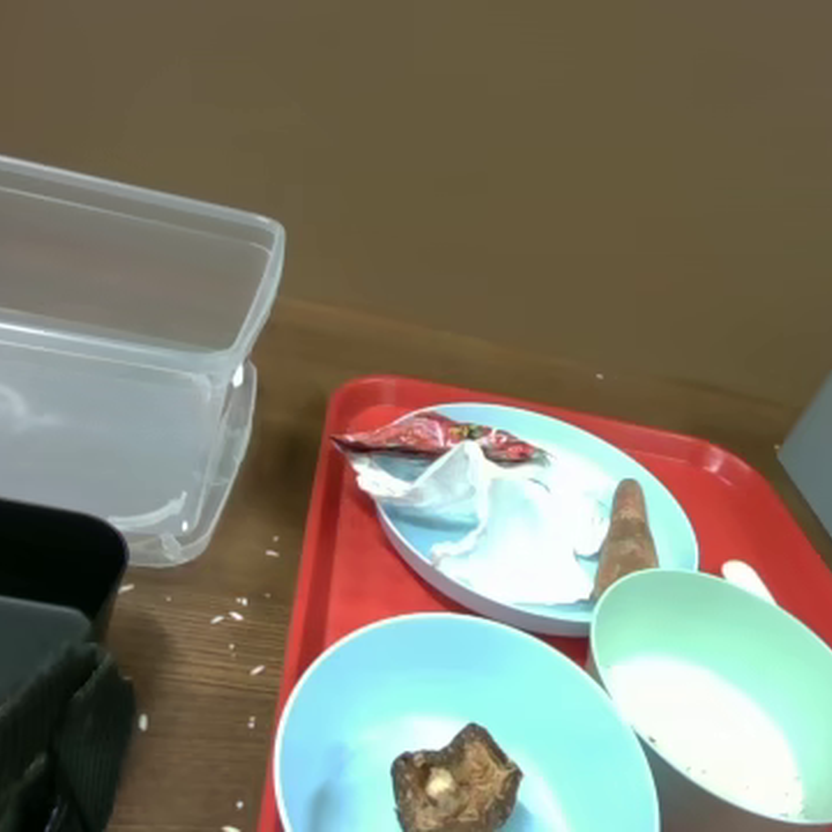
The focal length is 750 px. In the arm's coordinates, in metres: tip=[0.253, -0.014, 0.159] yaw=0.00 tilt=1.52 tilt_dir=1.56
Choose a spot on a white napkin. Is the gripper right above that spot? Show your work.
White napkin: at (530, 507)
Where the gripper would land: below the picture
Gap right in the picture ≈ 0.069 m
Gap up in the picture ≈ 0.270 m
Picture right, in the arm's axes = (cos(yaw), sin(yaw)) = (cos(0.00), sin(0.00)) = (1.000, 0.000)
Picture up, in the arm's axes = (-sin(yaw), cos(yaw)) = (0.000, 1.000)
Move = gap right · picture right + gap up · picture up = 0.069 · (1.000, 0.000) + 0.270 · (0.000, 1.000) = (0.069, 0.270) m
Goal = tip + move = (0.253, -0.014) + (0.069, 0.270) = (0.322, 0.256) m
Length of the move = √(0.069² + 0.270²) = 0.279 m
Lined up (within 0.02 m)? 0.279 ≥ 0.02, so no
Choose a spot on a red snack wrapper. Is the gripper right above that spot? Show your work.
Red snack wrapper: at (424, 435)
Where the gripper would land: below the picture
Gap right in the picture ≈ 0.003 m
Gap up in the picture ≈ 0.291 m
Picture right, in the arm's axes = (cos(yaw), sin(yaw)) = (cos(0.00), sin(0.00)) = (1.000, 0.000)
Picture up, in the arm's axes = (-sin(yaw), cos(yaw)) = (0.000, 1.000)
Move = gap right · picture right + gap up · picture up = 0.003 · (1.000, 0.000) + 0.291 · (0.000, 1.000) = (0.003, 0.291) m
Goal = tip + move = (0.253, -0.014) + (0.003, 0.291) = (0.256, 0.277) m
Length of the move = √(0.003² + 0.291²) = 0.291 m
Lined up (within 0.02 m)? 0.291 ≥ 0.02, so no
